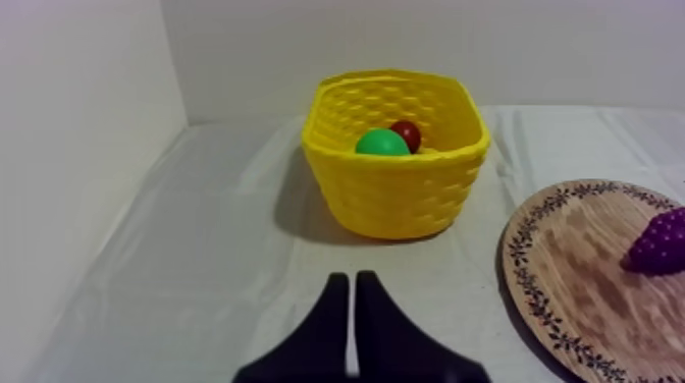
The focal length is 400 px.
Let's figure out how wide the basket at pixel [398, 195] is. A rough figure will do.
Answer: 7 in
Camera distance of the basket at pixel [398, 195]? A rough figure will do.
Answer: 14 in
